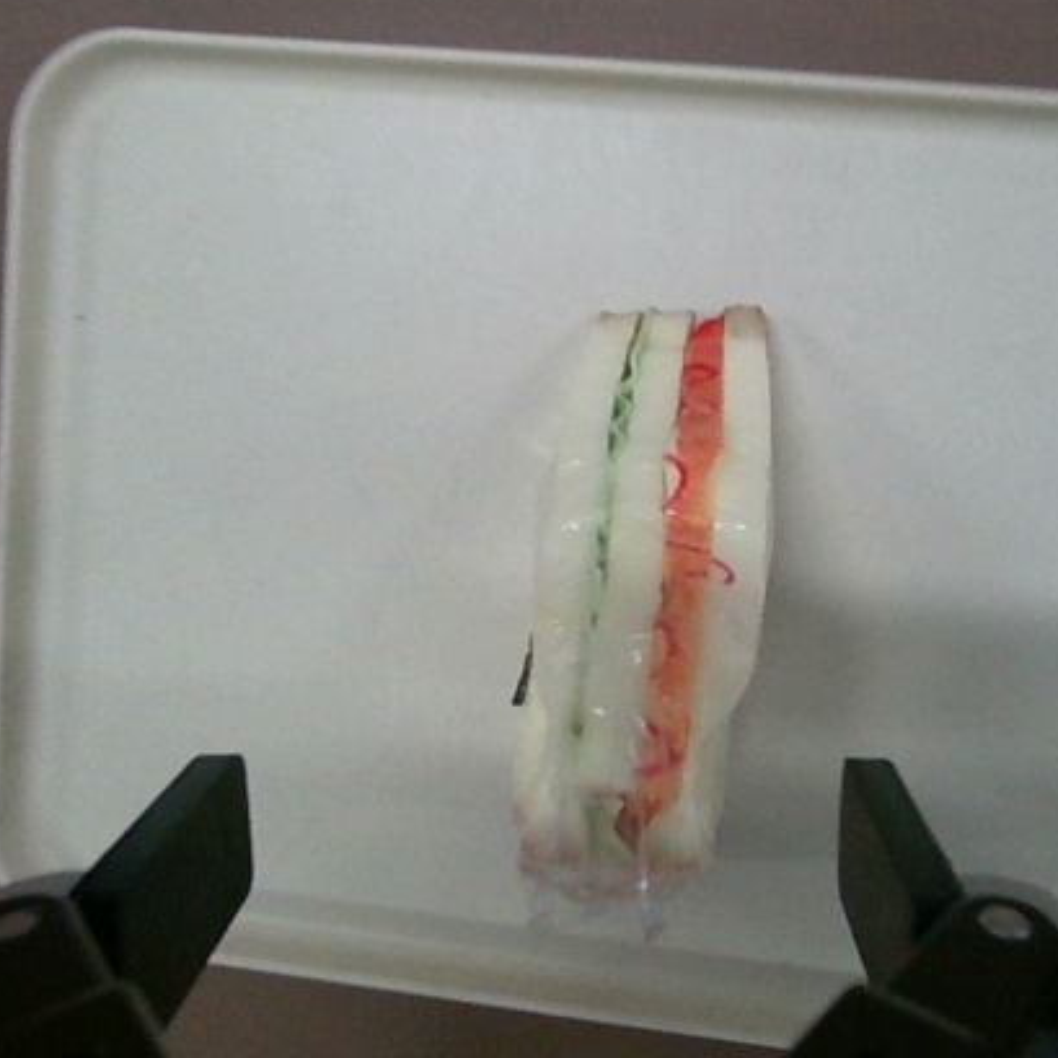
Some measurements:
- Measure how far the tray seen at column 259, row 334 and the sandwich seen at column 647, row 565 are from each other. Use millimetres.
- approximately 145 millimetres
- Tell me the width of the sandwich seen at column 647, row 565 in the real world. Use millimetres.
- approximately 50 millimetres
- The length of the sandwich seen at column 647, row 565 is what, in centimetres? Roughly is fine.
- approximately 14 centimetres
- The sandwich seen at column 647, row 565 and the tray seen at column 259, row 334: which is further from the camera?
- the tray
